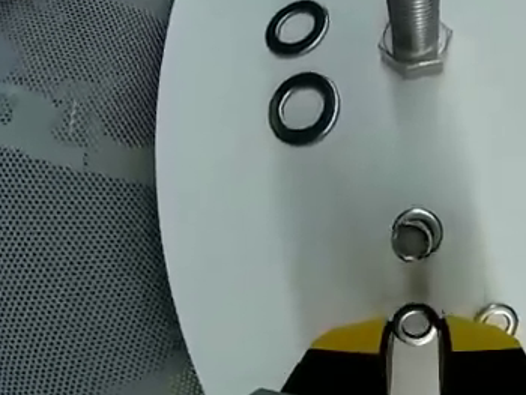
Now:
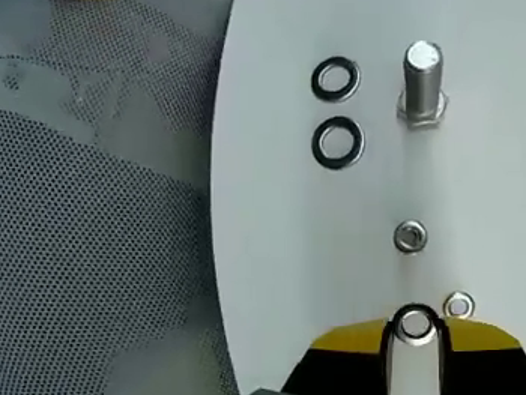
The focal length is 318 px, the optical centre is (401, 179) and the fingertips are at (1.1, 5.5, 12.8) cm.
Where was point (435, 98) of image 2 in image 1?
[433, 26]
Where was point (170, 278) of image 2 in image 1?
[141, 293]
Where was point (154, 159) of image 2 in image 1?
[100, 160]
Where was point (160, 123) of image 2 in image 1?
[106, 118]
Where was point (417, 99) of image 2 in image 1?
[408, 28]
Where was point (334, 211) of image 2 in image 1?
[306, 196]
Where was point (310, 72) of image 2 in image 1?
[266, 23]
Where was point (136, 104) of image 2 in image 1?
[80, 101]
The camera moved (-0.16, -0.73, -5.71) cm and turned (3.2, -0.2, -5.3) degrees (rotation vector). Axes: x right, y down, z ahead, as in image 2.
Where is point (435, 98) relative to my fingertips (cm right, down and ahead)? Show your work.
Same point in image 1: (433, 26)
Lens distortion: too large to triangulate
Depth by eye ≈ 17.2 cm
Right of the camera = (x − centre x) × depth / focal length = (435 − 401) × 17.2 / 318 = 1.8 cm
Down from the camera = (y − centre y) × depth / focal length = (98 − 179) × 17.2 / 318 = -4.4 cm
From the fingertips = (right, down, depth) − fingertips = (1.8, -4.4, 17.2) − (1.1, 5.5, 12.8) = (0.7, -9.9, 4.4) cm
Between the fingers? no
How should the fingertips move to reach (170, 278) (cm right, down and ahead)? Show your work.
Same point in image 1: (141, 293)
Lens distortion: too large to triangulate
Depth by eye ≈ 19.8 cm
Right of the camera ≈ -18.7 cm
Down from the camera ≈ 8.1 cm
From the fingertips = (right, down, depth) − fingertips = (-18.7, 8.1, 19.8) − (1.1, 5.5, 12.8) = (-19.8, 2.6, 7.0) cm
Between the fingers? no
